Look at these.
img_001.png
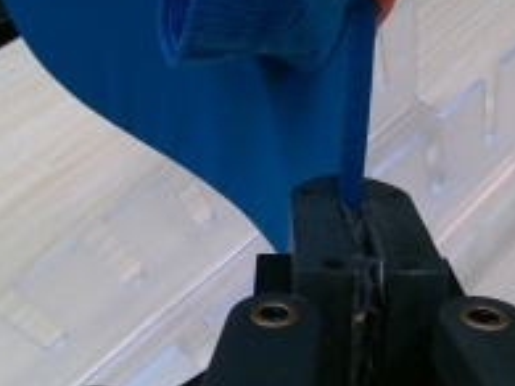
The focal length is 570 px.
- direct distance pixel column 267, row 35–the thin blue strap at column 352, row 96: 1 inch
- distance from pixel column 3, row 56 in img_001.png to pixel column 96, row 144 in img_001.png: 6 inches
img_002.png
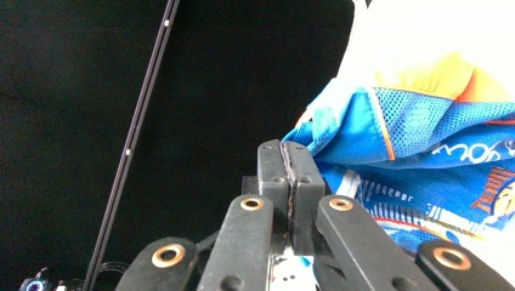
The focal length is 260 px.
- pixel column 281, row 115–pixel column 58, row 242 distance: 41 inches
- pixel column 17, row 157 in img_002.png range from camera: 36 inches
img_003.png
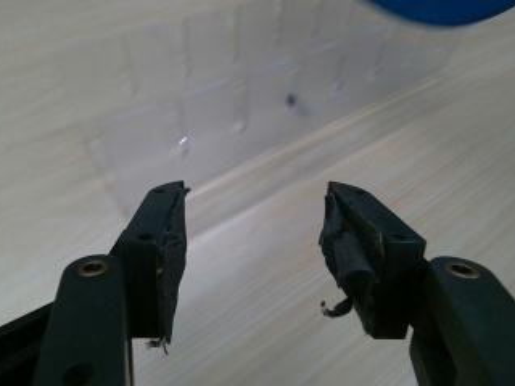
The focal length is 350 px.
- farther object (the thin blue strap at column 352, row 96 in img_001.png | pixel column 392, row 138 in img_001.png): pixel column 392, row 138 in img_001.png
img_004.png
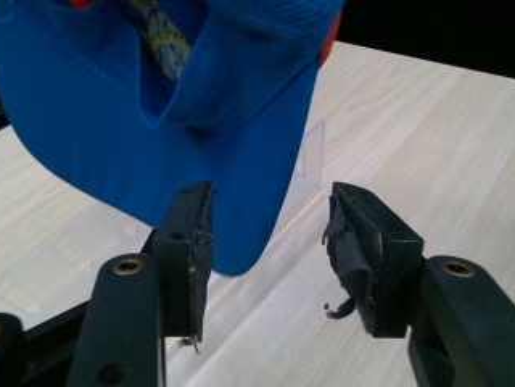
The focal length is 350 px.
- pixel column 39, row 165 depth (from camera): 14 inches
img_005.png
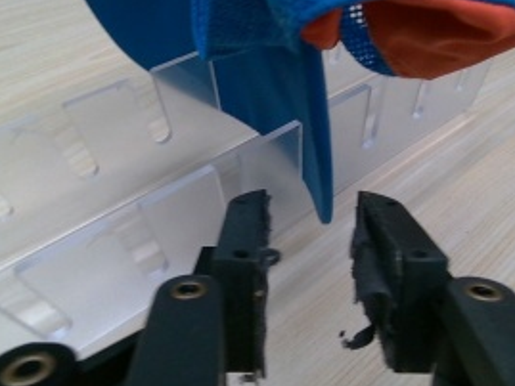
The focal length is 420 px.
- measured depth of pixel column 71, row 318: 6 inches
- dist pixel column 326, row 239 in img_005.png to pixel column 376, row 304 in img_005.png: 5 inches
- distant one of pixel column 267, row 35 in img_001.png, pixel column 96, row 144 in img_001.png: pixel column 96, row 144 in img_001.png
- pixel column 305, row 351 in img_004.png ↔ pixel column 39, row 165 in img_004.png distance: 13 inches
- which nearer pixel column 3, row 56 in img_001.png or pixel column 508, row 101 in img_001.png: pixel column 508, row 101 in img_001.png
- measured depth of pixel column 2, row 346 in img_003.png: 2 inches
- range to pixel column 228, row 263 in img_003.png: 7 inches
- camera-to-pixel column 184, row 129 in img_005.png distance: 8 inches
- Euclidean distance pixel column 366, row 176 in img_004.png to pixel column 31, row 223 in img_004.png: 12 inches
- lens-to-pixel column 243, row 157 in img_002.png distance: 46 inches
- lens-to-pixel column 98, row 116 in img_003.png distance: 8 inches
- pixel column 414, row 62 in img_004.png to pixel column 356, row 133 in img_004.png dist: 7 inches
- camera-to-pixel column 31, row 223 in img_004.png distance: 12 inches
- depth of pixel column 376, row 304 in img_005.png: 3 inches
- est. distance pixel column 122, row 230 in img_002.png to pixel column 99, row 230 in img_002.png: 3 inches
